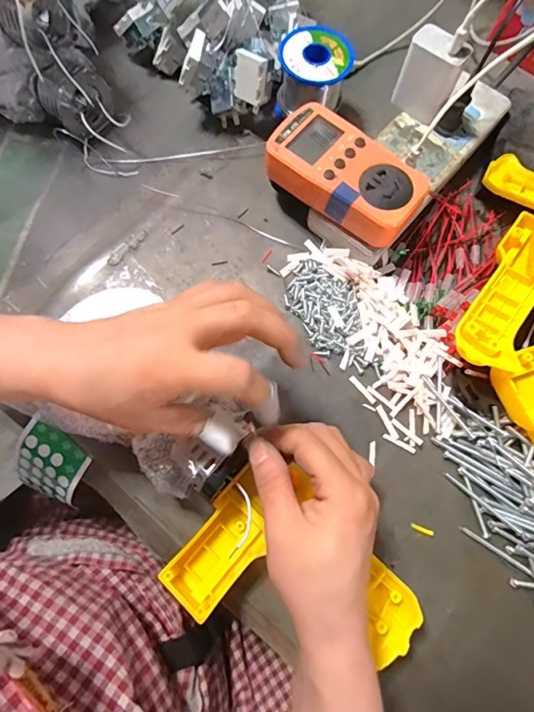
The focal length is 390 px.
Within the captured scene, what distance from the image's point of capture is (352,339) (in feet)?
1.078

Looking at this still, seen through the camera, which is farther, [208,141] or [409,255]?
[208,141]

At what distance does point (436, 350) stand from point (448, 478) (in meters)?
0.104

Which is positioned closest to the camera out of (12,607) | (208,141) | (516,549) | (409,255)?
(12,607)

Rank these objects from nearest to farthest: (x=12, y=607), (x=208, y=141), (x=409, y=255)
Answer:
(x=12, y=607)
(x=409, y=255)
(x=208, y=141)

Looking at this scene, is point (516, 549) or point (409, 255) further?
point (409, 255)

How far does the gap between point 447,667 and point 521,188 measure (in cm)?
39.8

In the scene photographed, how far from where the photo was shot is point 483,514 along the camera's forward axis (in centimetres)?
29.9

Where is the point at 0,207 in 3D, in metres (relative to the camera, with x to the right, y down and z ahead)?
(-0.246, -0.138, 0.359)

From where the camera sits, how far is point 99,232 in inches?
13.96

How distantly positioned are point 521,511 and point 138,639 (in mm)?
296

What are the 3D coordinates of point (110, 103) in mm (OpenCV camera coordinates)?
(-156, -251, 385)

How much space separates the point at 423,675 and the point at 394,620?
6.3cm

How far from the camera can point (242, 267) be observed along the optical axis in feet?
1.158

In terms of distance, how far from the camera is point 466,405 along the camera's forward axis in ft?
1.058

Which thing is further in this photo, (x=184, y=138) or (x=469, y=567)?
(x=184, y=138)

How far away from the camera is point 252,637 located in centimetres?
38.0

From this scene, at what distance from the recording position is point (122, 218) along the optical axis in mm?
360

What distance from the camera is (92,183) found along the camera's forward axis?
37.1cm

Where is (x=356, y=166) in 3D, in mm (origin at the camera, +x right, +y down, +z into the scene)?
(70, -150, 305)

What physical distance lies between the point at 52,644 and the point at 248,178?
395 millimetres

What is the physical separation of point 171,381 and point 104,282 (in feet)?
0.597

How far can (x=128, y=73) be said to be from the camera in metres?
0.408
